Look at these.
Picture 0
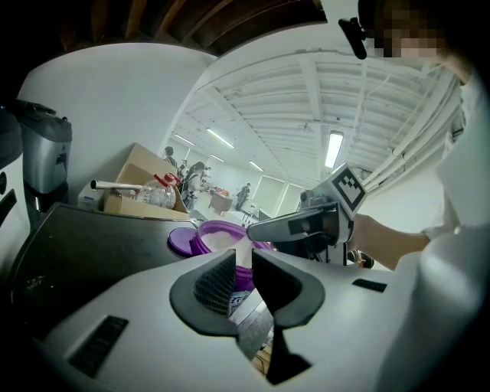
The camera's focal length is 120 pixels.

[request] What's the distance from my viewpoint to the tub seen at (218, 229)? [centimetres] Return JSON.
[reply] {"estimate_cm": 27.8}
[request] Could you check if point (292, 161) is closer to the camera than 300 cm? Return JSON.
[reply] {"estimate": false}
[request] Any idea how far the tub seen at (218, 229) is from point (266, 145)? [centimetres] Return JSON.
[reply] {"estimate_cm": 365.6}
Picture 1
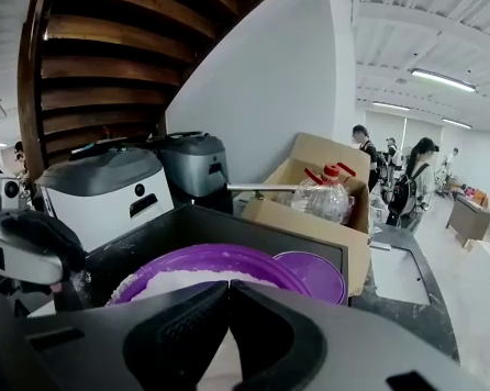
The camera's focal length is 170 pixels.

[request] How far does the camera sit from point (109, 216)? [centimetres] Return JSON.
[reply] {"estimate_cm": 49.4}
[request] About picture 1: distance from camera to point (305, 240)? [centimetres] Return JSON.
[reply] {"estimate_cm": 44.6}
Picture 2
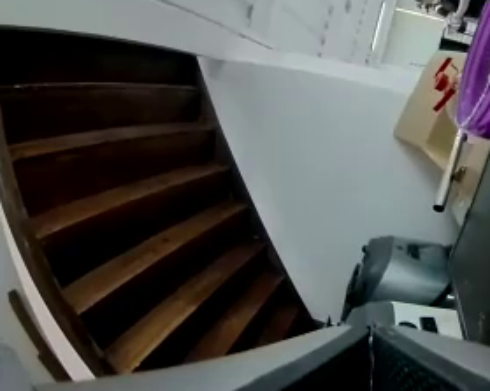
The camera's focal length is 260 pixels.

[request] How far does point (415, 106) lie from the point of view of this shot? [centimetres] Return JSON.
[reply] {"estimate_cm": 118.2}
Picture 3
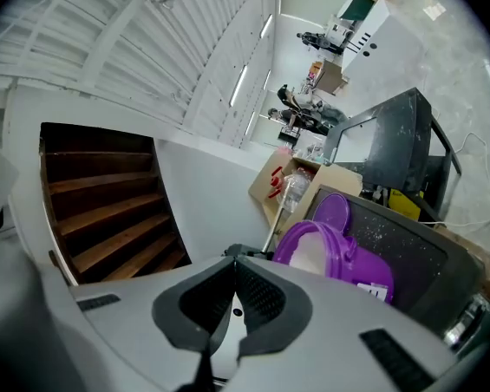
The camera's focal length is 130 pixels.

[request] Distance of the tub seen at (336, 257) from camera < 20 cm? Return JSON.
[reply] {"estimate": true}
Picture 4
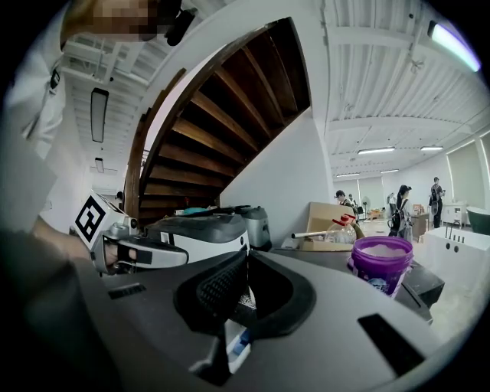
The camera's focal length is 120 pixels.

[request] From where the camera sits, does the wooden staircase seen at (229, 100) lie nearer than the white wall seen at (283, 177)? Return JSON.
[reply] {"estimate": true}
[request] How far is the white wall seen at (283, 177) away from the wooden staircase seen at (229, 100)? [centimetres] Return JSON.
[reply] {"estimate_cm": 115.3}
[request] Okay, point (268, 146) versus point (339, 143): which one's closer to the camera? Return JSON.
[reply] {"estimate": "point (268, 146)"}
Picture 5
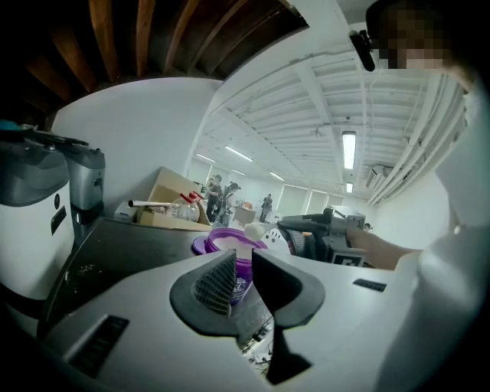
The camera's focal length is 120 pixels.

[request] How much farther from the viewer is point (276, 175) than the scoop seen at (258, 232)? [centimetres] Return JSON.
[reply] {"estimate_cm": 383.2}
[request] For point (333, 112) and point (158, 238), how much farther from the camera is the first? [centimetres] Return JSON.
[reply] {"estimate_cm": 84.0}
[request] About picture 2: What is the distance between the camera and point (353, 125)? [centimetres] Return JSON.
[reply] {"estimate_cm": 145.8}
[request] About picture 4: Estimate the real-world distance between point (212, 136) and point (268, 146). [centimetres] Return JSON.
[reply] {"estimate_cm": 86.0}
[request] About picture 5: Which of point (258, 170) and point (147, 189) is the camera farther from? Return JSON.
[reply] {"estimate": "point (258, 170)"}
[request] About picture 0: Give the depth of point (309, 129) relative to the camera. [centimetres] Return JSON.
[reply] {"estimate_cm": 147.9}
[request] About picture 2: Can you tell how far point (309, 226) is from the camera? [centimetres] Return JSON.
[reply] {"estimate_cm": 173.9}
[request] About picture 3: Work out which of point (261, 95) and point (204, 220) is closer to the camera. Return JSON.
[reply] {"estimate": "point (204, 220)"}
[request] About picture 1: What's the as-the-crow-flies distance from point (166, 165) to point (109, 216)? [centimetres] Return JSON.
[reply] {"estimate_cm": 64.3}
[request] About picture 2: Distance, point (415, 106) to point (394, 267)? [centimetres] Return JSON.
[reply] {"estimate_cm": 88.6}
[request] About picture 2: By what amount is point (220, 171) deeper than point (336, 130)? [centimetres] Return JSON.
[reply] {"estimate_cm": 26.4}
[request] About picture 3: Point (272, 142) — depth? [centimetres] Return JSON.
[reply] {"estimate_cm": 524.9}
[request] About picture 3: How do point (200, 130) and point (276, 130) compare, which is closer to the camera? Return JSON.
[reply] {"estimate": "point (200, 130)"}
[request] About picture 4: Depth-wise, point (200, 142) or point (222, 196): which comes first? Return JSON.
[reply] {"estimate": "point (200, 142)"}
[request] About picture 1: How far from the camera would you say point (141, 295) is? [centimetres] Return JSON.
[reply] {"estimate_cm": 12.6}
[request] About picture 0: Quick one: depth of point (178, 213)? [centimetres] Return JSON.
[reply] {"estimate_cm": 71.0}
